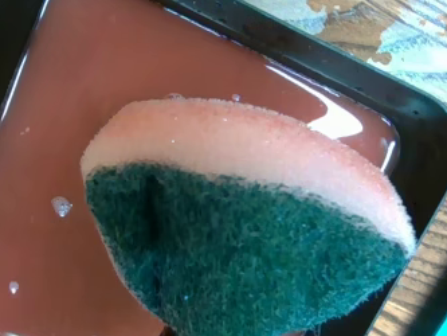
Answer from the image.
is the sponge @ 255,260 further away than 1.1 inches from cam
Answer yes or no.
yes
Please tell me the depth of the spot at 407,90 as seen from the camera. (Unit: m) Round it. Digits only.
0.17
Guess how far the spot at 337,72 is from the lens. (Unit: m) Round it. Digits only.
0.18
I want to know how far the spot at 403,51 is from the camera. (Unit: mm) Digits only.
210
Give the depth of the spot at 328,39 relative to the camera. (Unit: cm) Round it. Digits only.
21
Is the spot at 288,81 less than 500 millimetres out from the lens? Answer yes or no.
yes
